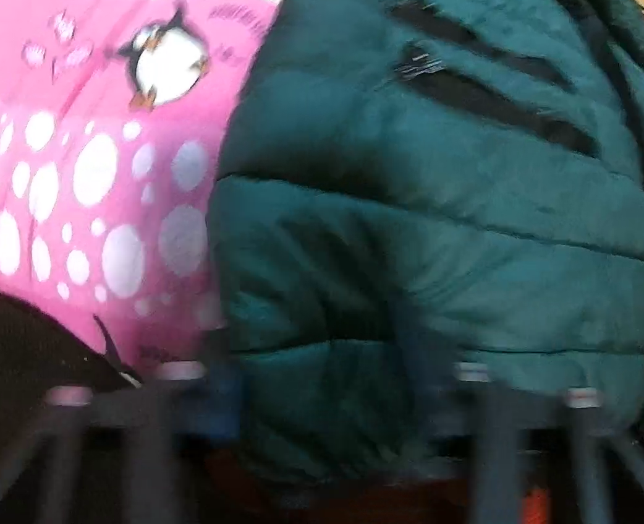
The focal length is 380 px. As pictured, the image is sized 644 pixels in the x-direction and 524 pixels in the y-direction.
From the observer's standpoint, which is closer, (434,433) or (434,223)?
(434,433)

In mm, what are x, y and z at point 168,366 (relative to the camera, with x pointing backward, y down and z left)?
(-82, 25, 35)

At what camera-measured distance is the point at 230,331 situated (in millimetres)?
94

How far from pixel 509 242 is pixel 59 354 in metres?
0.16

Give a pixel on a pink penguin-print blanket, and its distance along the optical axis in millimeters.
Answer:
(50, 115), 117 millimeters

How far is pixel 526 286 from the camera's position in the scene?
0.379 feet

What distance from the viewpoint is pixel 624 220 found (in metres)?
0.14

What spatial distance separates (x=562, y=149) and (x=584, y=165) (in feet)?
0.05

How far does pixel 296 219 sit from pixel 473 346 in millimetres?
66

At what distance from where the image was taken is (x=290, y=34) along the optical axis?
4.52 inches

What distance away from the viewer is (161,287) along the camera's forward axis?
12.1 centimetres

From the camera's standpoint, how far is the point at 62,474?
51 mm

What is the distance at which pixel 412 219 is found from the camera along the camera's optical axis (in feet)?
0.36

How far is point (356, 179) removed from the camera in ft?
0.35

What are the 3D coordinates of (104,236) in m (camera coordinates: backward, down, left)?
(-0.119, -0.007, 0.077)

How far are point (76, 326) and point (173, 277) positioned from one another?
0.141ft

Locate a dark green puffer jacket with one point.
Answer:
(452,177)

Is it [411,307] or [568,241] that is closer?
[411,307]

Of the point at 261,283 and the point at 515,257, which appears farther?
the point at 515,257
